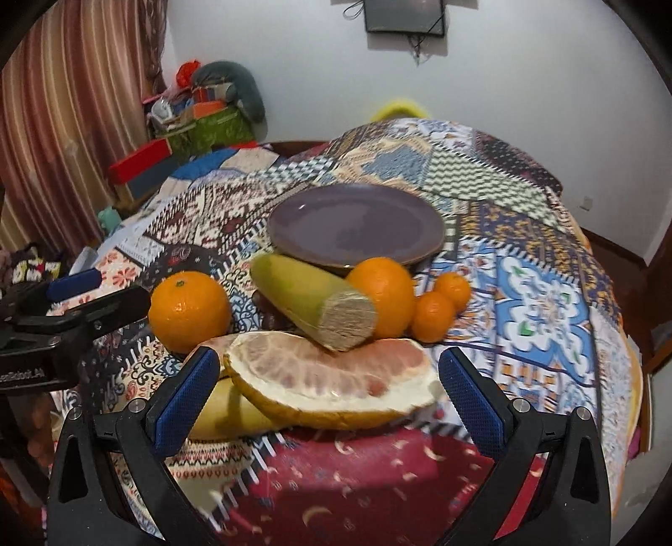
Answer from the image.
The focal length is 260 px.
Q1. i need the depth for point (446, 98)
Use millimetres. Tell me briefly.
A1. The range from the camera to point (446, 98) is 1003 mm.

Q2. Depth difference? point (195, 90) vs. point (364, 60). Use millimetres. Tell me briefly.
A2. The additional distance from the camera to point (195, 90), beyond point (364, 60), is 177 mm.

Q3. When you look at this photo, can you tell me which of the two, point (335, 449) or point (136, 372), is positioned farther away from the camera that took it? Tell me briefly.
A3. Of point (335, 449) and point (136, 372), the one sitting further away is point (136, 372).

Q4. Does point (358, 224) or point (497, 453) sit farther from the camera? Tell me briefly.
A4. Of point (358, 224) and point (497, 453), the more distant from the viewpoint is point (358, 224).

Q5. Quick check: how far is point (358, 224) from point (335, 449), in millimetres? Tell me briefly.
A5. Taking depth into account, point (358, 224) and point (335, 449) are 231 mm apart.

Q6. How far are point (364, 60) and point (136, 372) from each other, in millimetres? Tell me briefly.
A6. Taking depth into account, point (364, 60) and point (136, 372) are 1530 mm apart.

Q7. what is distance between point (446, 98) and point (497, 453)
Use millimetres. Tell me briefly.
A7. The distance separating point (446, 98) and point (497, 453) is roughly 1474 mm.

